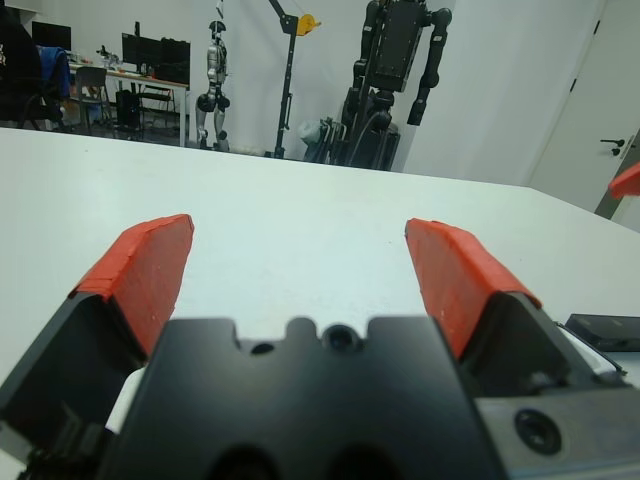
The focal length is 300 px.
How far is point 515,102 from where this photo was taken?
2.139 metres

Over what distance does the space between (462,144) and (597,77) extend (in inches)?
34.72

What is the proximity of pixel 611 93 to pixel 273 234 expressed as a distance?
2.637 meters

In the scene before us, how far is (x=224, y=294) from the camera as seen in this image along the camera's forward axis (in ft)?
0.703

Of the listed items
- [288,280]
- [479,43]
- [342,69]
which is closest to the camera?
[288,280]

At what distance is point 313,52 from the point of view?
241.8cm

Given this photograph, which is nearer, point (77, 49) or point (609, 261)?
point (609, 261)

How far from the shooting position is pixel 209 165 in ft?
1.708

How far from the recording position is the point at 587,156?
1.939 m

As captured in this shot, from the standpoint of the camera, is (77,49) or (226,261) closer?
(226,261)

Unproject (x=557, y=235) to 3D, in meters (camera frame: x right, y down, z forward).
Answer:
(0.416, -0.027, 0.486)

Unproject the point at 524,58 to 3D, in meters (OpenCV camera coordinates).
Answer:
(1.517, -1.324, 2.014)

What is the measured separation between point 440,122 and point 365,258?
7.712ft

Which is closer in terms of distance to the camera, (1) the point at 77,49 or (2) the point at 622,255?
(2) the point at 622,255

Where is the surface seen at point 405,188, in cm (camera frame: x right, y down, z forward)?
(20.6, -12.7, 59.9)

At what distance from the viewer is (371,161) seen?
1.688m

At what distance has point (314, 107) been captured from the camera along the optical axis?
2600 millimetres

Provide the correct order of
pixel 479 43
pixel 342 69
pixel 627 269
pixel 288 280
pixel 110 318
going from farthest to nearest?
pixel 342 69, pixel 479 43, pixel 627 269, pixel 288 280, pixel 110 318

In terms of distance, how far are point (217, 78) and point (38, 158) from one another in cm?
202.5

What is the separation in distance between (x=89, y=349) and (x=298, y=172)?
53.7cm

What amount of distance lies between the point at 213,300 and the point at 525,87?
2.766 m

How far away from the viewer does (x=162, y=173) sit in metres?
0.434

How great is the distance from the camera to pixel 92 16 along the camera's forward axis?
2515 millimetres
